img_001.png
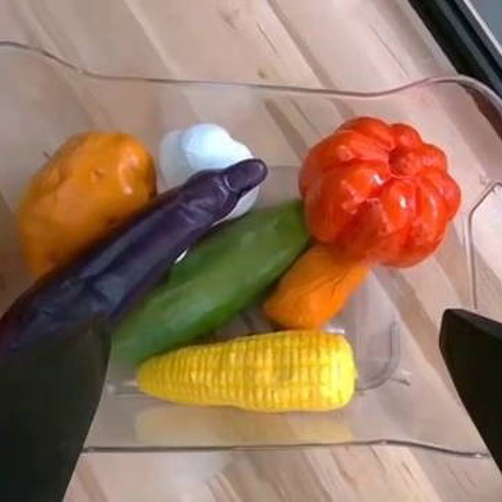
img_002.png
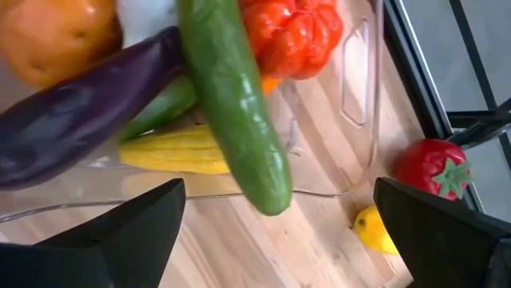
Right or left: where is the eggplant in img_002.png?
left
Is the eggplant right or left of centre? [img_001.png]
left
